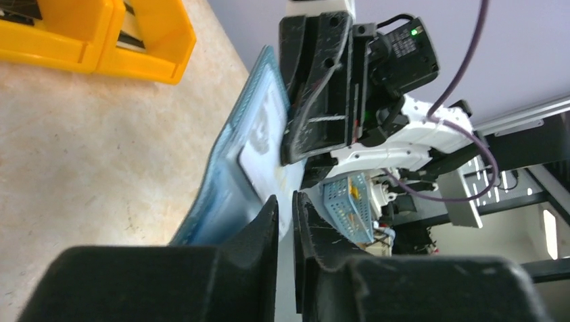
how far between the surface at (220,204) and the holder seen at (231,171)
(in mm) Tell me briefly. Answer: They're about 16 mm apart.
dist the pale card seen at (263,144) to the surface at (512,167)? (in mm) Tell me briefly. Answer: About 945 mm apart.
Looking at this photo, what's the depth of the holder seen at (231,171)? (in mm) Tell me briefly. Answer: 123 mm or so.
